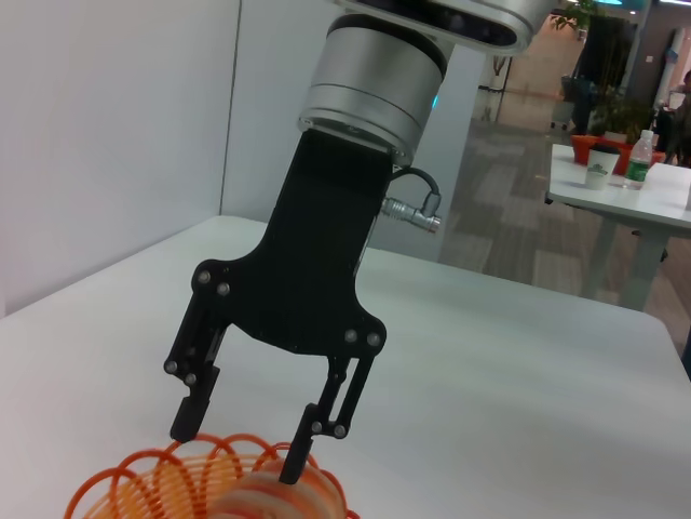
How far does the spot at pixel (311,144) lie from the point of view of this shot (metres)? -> About 0.237 metres
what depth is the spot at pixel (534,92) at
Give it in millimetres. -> About 4787 millimetres
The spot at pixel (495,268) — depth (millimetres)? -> About 2572 millimetres
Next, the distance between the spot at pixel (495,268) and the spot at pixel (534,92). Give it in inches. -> About 105.2 inches
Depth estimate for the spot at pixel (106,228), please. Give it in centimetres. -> About 65.3 centimetres
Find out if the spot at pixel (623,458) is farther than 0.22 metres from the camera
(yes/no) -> Yes
